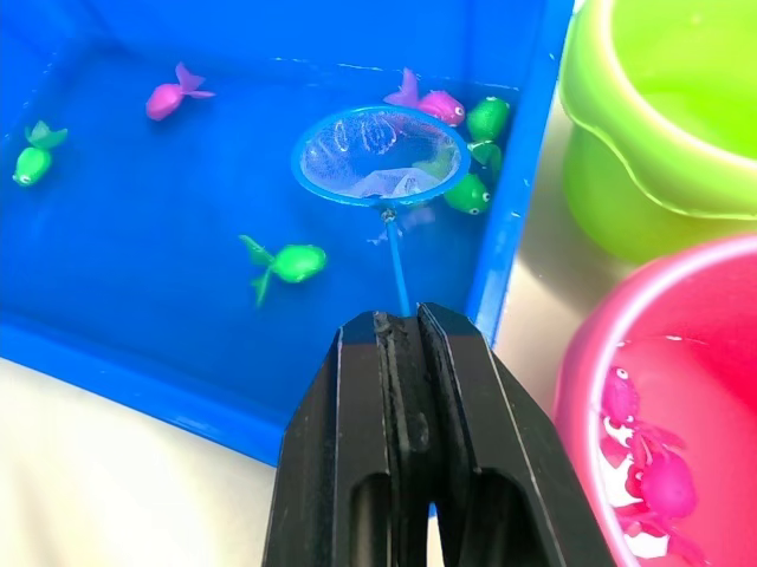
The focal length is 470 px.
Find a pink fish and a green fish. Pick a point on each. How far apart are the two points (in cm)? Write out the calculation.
Pink fish: pixel (167, 97), depth ≈ 24.5 cm
Green fish: pixel (36, 160), depth ≈ 24.5 cm
Gap in the image plane ≈ 7.7 cm
Depth gap = 24.5 - 24.5 = 0.0 cm
Straight-line distance = √(gap in the image plane² + depth gap²) = √(7.7² + 0.0²) = 7.7 cm
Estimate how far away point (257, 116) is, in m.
0.247
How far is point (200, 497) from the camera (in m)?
0.196
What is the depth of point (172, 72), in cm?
26.5
